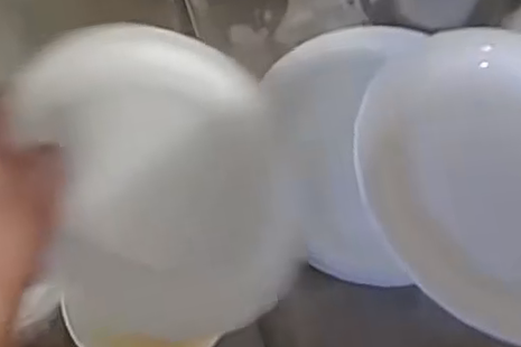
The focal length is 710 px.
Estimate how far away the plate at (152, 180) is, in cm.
51.6
